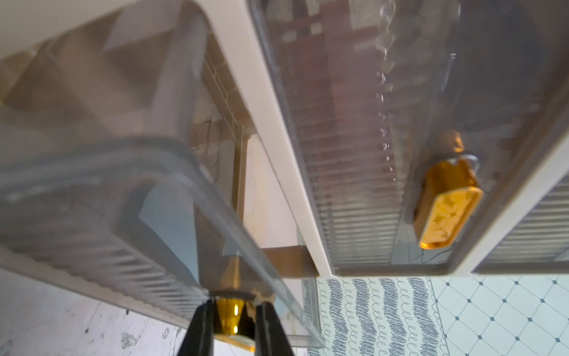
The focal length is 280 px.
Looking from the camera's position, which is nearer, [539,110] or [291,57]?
[291,57]

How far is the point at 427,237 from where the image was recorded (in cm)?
12.6

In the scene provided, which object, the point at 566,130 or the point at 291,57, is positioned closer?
the point at 291,57

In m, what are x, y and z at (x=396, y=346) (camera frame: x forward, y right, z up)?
(0.652, 0.218, -0.319)

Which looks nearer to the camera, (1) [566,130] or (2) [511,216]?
(1) [566,130]

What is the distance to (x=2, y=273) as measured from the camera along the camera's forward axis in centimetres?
7.4

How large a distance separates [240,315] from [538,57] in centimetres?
10.0

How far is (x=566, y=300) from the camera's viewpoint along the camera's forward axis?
625 millimetres

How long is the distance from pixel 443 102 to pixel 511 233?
3.56 inches

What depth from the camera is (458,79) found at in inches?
2.93

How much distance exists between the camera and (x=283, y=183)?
9.9cm

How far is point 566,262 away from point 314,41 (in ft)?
0.62

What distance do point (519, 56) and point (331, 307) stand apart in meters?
0.69

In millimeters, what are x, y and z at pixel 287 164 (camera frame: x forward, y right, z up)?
(90, 0, 4)

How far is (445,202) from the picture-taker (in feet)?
0.33

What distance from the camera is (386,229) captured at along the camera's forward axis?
140 millimetres

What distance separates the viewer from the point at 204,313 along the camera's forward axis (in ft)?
0.29

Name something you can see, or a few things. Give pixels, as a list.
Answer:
- bottom drawer [79,194]
